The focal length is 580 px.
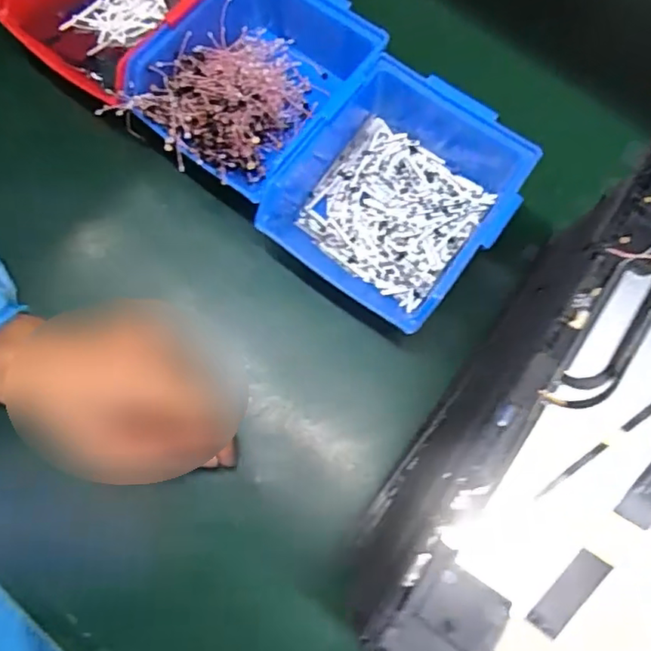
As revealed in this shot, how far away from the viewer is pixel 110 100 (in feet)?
1.252

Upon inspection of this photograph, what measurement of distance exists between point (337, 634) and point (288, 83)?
36.6 centimetres

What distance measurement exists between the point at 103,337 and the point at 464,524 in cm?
21.5

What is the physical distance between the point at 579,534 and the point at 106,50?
0.413m

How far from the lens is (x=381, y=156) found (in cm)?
41.1

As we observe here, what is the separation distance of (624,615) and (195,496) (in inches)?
9.57

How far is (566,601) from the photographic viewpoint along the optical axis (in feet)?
0.688

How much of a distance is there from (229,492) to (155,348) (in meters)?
0.108

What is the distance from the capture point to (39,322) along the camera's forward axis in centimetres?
33.4

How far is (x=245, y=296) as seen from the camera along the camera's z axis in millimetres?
403

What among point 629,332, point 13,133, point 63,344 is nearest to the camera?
point 629,332

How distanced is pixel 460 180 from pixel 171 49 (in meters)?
0.217

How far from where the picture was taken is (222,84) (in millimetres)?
396

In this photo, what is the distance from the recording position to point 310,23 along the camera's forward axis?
399 millimetres

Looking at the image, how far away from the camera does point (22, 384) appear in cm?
33.1

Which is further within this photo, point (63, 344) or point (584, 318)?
point (63, 344)

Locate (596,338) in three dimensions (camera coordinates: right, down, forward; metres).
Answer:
(0.105, 0.005, 0.231)

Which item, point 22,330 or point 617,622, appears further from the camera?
point 22,330

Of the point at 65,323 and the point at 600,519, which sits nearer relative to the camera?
the point at 600,519

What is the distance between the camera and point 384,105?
0.406 meters

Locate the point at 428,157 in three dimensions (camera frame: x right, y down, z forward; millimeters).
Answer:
(73, -120, 414)

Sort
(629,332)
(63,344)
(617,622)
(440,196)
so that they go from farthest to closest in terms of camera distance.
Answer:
(440,196), (63,344), (629,332), (617,622)

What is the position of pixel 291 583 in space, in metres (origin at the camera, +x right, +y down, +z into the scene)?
(-0.020, 0.153, 0.353)
